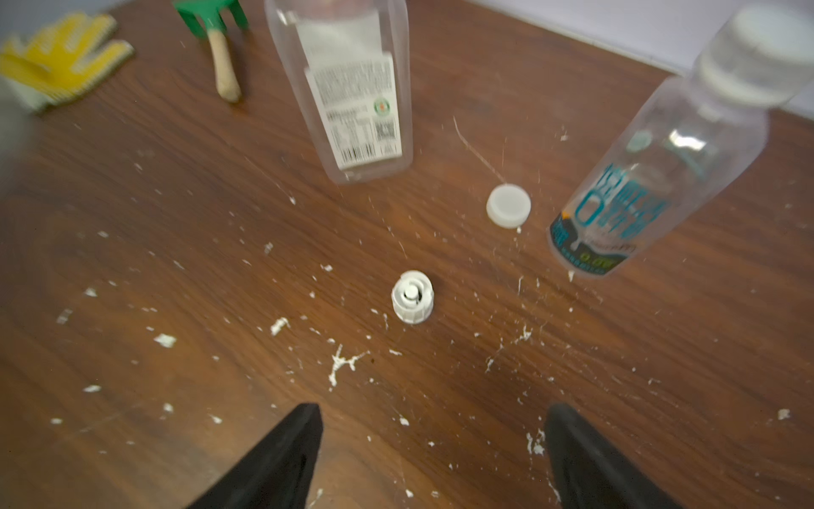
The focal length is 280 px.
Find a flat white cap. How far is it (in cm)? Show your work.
Pixel: (509, 206)
Edge pixels: (488, 196), (528, 215)
Span in the image = √((528 − 488)² + (215 − 196)²) = 44 px
Real span ≈ 4.2 cm
Depth = focal length × real span / span in the image = 280 × 4.2 / 44 = 26.7 cm
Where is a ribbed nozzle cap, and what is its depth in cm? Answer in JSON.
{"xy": [412, 295], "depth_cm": 22.5}
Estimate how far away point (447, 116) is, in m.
0.358
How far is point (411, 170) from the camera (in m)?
0.313
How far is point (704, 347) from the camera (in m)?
0.239
